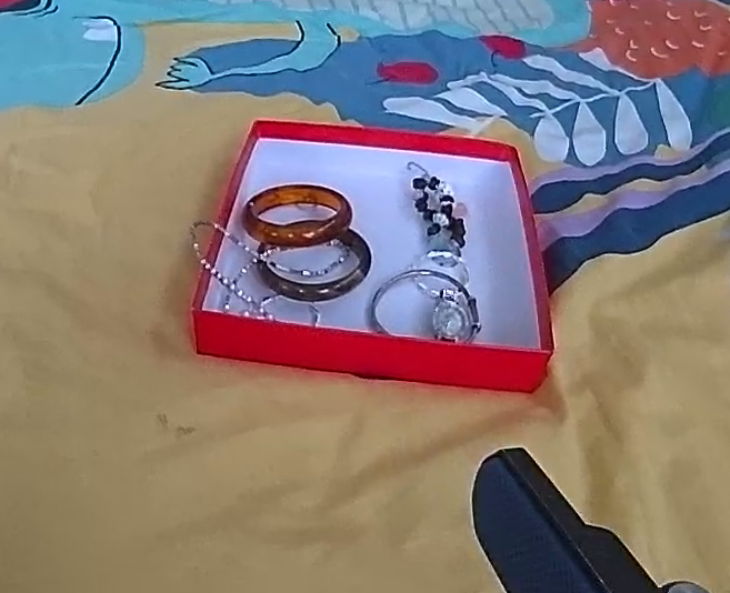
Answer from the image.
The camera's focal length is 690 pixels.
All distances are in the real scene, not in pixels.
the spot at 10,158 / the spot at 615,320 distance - 0.48 metres
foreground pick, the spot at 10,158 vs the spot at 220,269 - The spot at 220,269
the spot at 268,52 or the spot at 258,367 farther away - The spot at 268,52
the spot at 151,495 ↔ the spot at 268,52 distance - 0.50 metres
